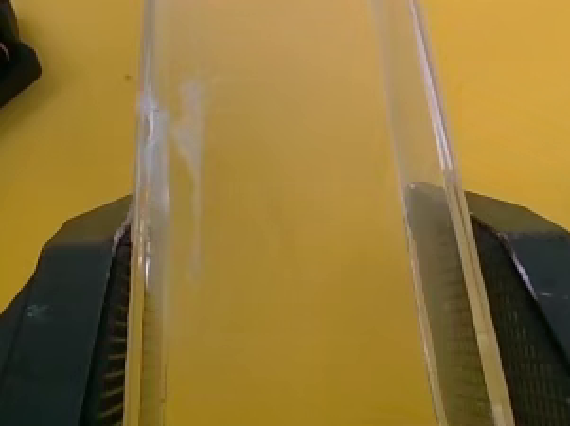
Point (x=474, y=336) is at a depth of 78 millimeters.
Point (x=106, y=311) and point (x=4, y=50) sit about 138 millimeters from each other.
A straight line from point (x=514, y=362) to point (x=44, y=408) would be 44 millimeters long.
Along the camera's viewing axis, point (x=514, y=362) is 76 millimeters out.
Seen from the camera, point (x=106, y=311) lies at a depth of 70 millimeters.
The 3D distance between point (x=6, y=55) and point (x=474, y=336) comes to 152 millimeters.
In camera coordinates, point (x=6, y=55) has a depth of 187 millimeters.
